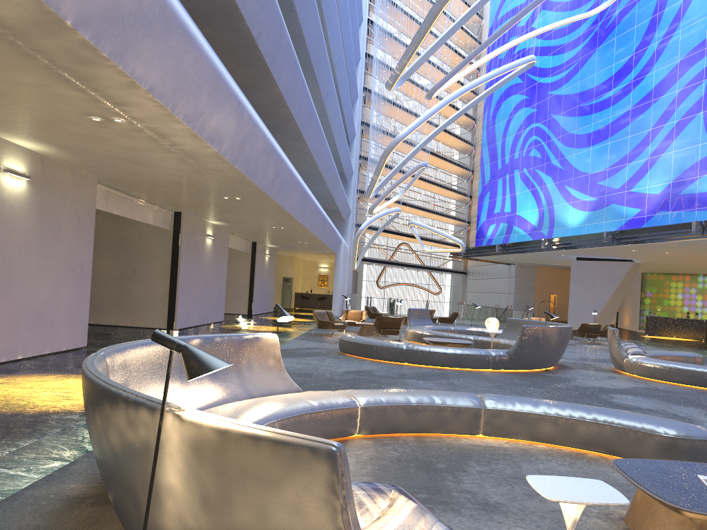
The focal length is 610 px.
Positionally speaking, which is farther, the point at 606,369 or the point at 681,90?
the point at 681,90

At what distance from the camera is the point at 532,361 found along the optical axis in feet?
41.8

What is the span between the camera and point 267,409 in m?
5.30

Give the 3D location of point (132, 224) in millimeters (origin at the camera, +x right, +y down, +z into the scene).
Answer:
(-6443, -1785, 17818)

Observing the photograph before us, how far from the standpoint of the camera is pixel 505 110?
3993cm

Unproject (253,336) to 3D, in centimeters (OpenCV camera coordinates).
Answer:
(-99, 50, 609)

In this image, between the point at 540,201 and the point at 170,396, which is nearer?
the point at 170,396

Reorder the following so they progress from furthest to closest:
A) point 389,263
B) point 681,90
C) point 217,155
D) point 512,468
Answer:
point 389,263, point 681,90, point 217,155, point 512,468

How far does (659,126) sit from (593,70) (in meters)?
6.35

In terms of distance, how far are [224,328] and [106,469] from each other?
1677cm

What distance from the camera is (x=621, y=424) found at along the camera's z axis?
5.88 m

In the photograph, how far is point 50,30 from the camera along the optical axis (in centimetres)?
501

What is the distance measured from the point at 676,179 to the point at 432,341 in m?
16.6

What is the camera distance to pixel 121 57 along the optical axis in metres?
5.75

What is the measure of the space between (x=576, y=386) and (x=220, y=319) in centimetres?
1464

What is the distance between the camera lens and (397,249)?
5112 cm

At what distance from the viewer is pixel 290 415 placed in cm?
539

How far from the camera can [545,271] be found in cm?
4827

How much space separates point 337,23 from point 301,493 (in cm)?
2428

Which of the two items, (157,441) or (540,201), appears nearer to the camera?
(157,441)

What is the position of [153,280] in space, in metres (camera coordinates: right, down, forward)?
(-5.81, -0.16, 17.78)

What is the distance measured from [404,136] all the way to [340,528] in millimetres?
24441

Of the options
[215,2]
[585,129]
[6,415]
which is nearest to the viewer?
[6,415]
